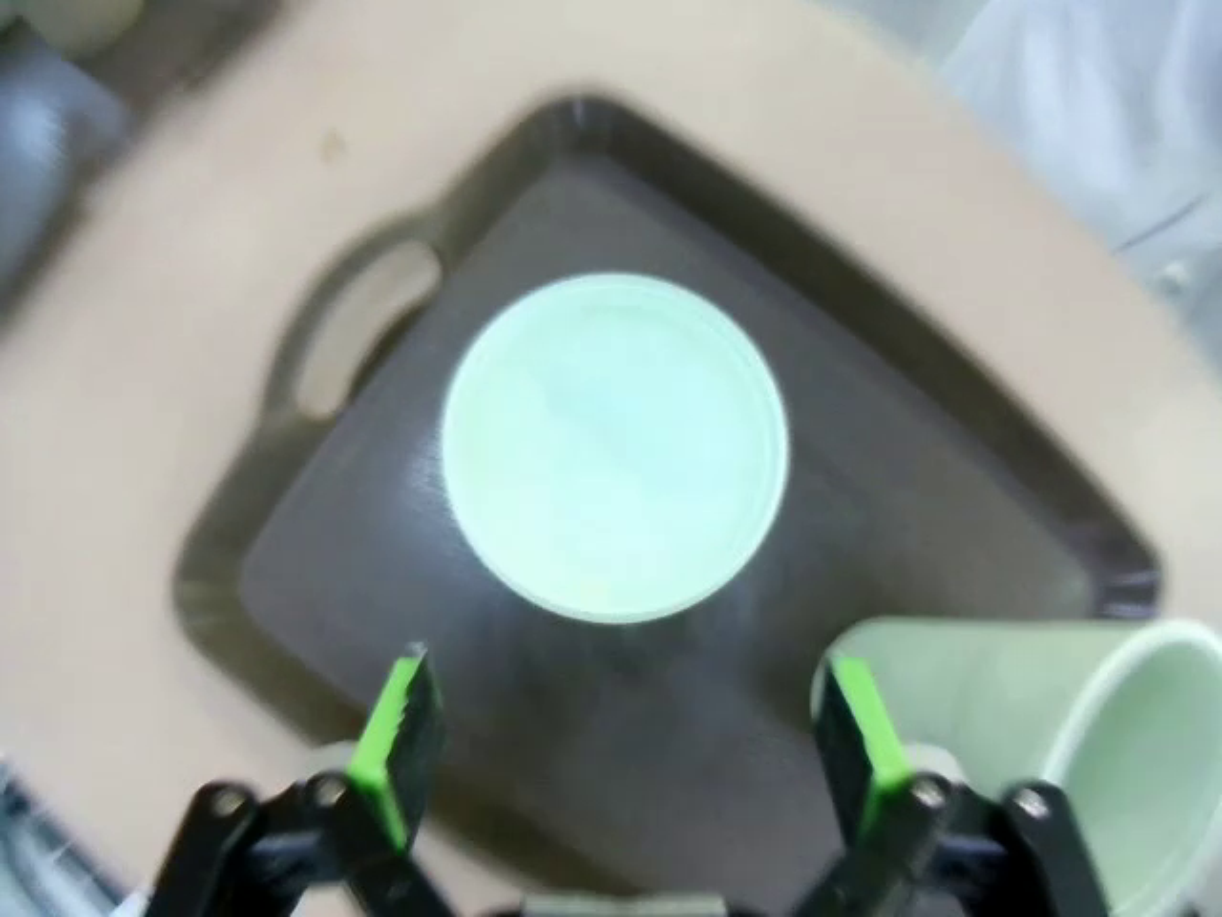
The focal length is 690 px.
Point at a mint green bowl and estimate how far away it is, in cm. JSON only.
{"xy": [615, 444], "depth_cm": 24.6}
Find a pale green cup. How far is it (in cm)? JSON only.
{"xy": [1070, 746], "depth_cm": 11.7}
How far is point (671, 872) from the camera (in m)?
0.26
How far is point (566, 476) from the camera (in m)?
0.24
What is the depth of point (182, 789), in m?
0.24
